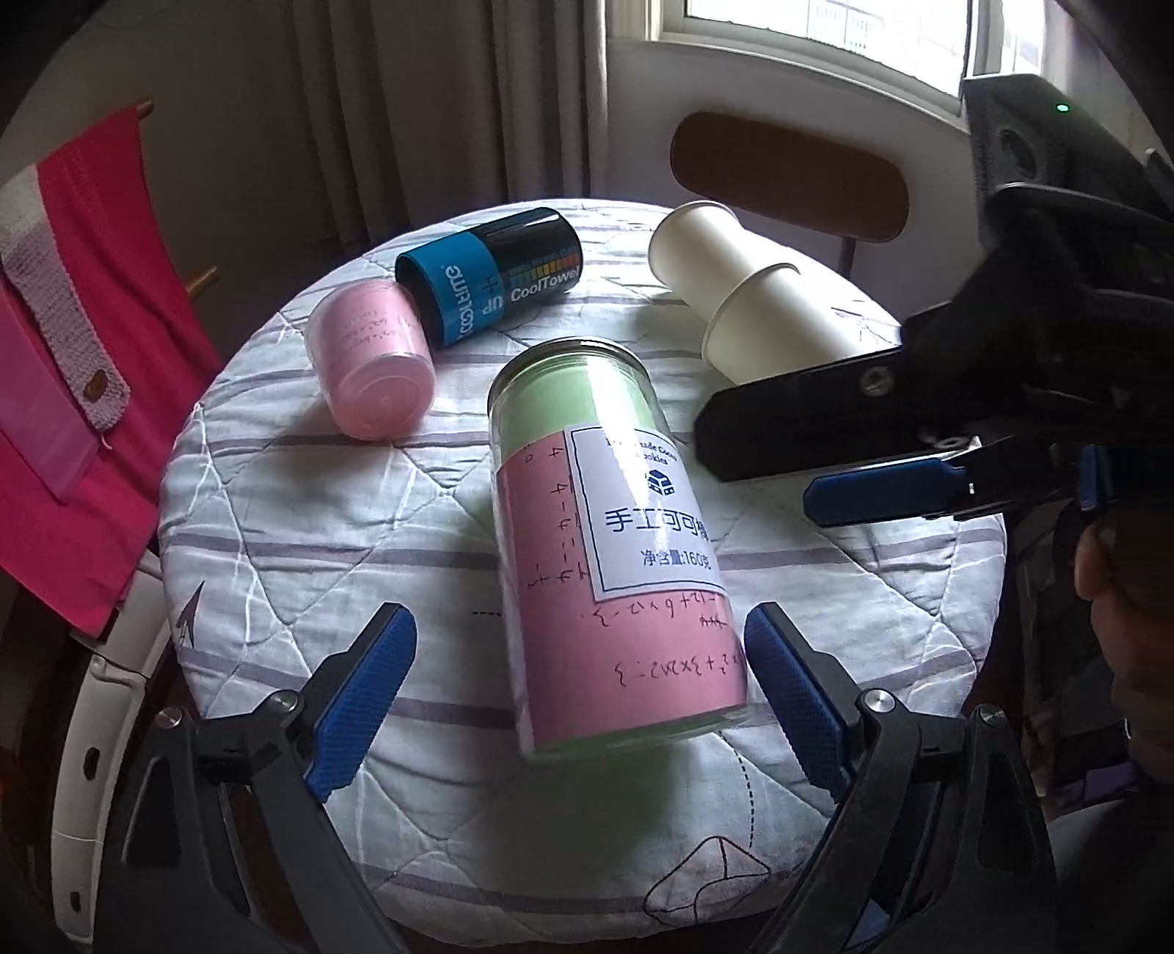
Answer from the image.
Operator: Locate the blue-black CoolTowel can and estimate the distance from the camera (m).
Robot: <492, 272>, 0.23 metres
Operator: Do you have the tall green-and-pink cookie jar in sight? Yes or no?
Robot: Yes
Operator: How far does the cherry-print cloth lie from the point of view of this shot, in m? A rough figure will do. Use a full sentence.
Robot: There isn't a cherry-print cloth in this view.
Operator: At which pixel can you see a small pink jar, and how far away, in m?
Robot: <371, 360>, 0.18 metres
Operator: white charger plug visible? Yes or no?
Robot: No
